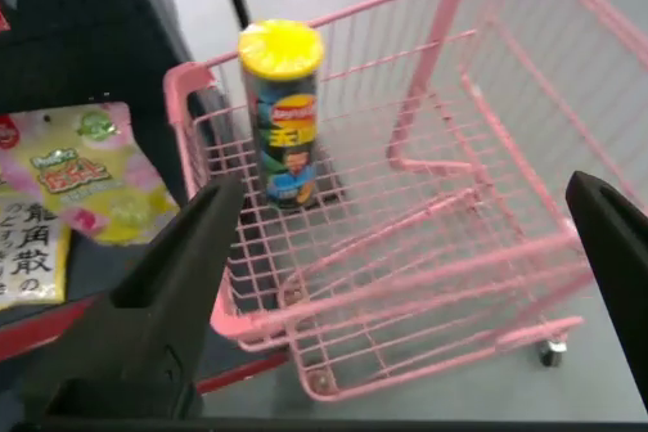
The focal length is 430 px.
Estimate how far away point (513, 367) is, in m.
1.030
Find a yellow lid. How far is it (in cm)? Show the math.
Location: (282, 45)
Endpoints: (238, 50), (323, 50)
Span in pixels = 323 − 238 = 85 px
Actual span ≈ 6.8 cm
Distance = focal length × actual span / span in pixels = 430 × 6.8 / 85 = 34.4 cm
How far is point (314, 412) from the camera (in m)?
0.957
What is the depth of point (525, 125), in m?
1.370
